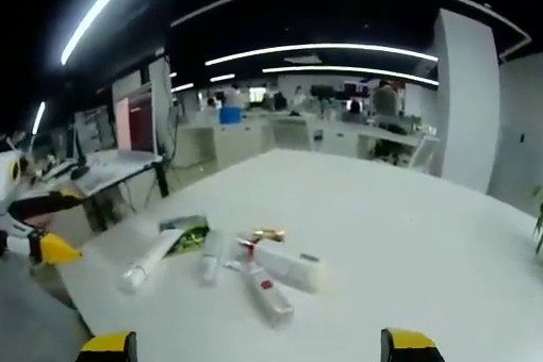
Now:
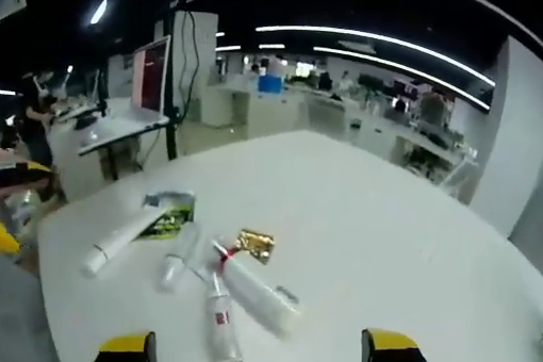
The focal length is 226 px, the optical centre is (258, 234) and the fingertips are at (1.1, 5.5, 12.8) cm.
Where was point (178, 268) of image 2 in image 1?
[215, 265]
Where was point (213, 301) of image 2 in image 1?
[254, 277]
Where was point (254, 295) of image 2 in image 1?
[284, 267]
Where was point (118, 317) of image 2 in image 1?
[172, 315]
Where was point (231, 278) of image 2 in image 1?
[261, 260]
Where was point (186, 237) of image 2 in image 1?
[214, 241]
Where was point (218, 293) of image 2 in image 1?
[256, 270]
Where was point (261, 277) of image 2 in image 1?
[284, 252]
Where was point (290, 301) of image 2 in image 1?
[313, 262]
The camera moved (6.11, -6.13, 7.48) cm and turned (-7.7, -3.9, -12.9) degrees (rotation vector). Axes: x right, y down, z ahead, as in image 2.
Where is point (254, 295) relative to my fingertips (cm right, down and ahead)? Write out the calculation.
In image 1: (284, 267)
Lens distortion: small
Corrected for the turn = (284, 267) rotated by (7.7, 3.9, 12.9) degrees = (295, 243)
Disparity in y = 243 - 295 = -52 px
Pixels from centre = 243 - 234 = 9 px
Depth = (focal length * move down - pixels from centre * move ahead) / disparity = (226 * (-6.13) - 9 * 7.48) / (-52) = (-1385.38 - 67.32) / (-52) = -1452.7 / (-52) = 27.9 cm
Right of the camera ~ -0.4 cm
Down from the camera ~ 7.7 cm
Offset = (right, down, depth) - fingertips = (-0.4, 7.7, 27.9) - (1.1, 5.5, 12.8) = (-1.5, 2.2, 15.1) cm
If I closed now, would that point be between the fingertips? no
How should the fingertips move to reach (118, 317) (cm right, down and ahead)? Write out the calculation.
In image 1: (172, 315)
Lens distortion: too large to triangulate
Depth ~ 24.4 cm
Right of the camera ~ -18.6 cm
Down from the camera ~ 11.1 cm
Offset = (right, down, depth) - fingertips = (-18.6, 11.1, 24.4) - (1.1, 5.5, 12.8) = (-19.7, 5.6, 11.6) cm
If I closed now, would that point be between the fingertips? no
